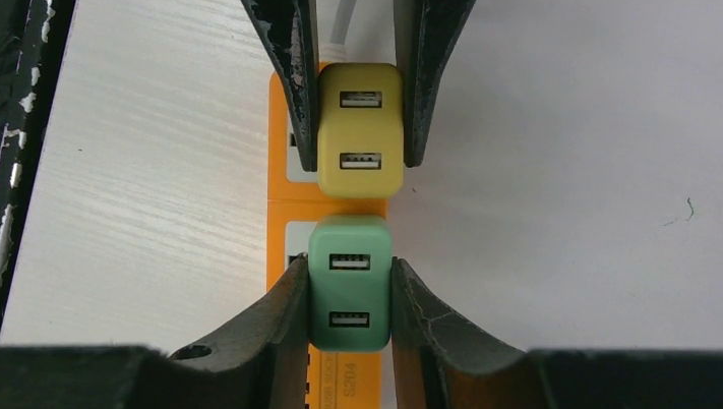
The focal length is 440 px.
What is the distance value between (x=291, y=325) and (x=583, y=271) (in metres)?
0.18

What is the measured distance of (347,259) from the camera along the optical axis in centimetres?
13.3

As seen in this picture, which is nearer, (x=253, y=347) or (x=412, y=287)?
(x=253, y=347)

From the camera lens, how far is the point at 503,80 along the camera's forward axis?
209 millimetres

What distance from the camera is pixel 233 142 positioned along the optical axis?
204mm

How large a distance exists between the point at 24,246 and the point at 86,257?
2.9 centimetres

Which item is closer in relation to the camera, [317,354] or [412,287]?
[412,287]

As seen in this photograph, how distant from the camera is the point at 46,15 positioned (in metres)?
0.20

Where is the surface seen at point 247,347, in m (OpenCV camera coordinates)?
(-0.020, 0.025, 0.076)

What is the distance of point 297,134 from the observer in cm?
13.3

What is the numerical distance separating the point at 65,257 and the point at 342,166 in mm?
157

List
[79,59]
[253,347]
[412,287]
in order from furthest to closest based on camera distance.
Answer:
[79,59], [412,287], [253,347]

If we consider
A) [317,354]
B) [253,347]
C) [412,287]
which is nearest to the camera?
[253,347]

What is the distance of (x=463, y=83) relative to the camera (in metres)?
0.21

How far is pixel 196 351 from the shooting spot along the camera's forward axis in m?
0.07

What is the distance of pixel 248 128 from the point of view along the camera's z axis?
0.670 feet

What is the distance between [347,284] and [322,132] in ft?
0.15

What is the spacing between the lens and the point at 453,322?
0.09 metres

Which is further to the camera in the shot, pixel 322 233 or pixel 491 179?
pixel 491 179

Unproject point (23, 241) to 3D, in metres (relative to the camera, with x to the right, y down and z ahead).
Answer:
(-0.159, 0.017, 0.202)

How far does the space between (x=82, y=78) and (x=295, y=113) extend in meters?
0.14

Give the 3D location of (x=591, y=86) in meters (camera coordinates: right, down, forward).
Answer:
(0.109, -0.056, 0.211)

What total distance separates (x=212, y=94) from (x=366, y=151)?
0.11m
